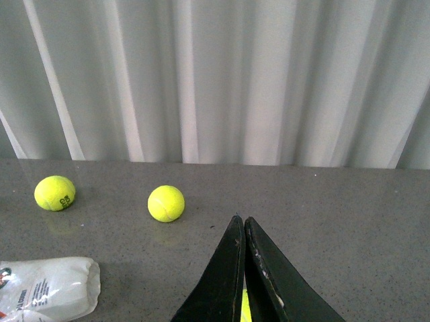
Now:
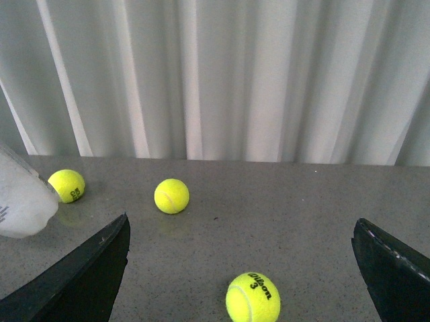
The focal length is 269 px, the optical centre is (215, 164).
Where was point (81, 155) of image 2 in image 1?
[73, 158]
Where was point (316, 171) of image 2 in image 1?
[315, 175]
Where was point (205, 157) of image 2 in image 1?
[201, 160]
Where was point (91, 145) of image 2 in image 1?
[83, 148]
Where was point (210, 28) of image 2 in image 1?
[206, 27]
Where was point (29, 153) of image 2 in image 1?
[18, 157]
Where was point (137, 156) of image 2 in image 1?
[131, 160]
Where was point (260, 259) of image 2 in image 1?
hidden
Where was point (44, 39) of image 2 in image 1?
[31, 38]
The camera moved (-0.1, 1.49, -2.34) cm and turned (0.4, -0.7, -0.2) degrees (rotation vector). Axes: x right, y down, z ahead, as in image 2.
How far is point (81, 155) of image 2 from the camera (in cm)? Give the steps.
Match in image 1: (73, 158)
Lens distortion: small
Without the rotation = (73, 158) rotated by (-0.4, 0.7, 0.2) degrees = (77, 159)
Parallax in x = 77 - 81 = -4 px, too small to triangulate
Estimated depth ~ 75.5 cm
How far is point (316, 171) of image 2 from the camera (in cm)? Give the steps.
Match in image 1: (315, 175)
Lens distortion: small
Without the rotation = (315, 175) rotated by (-0.4, 0.7, 0.2) degrees = (319, 177)
Parallax in y = 177 - 171 = 6 px, too small to triangulate
Estimated depth ~ 69.3 cm
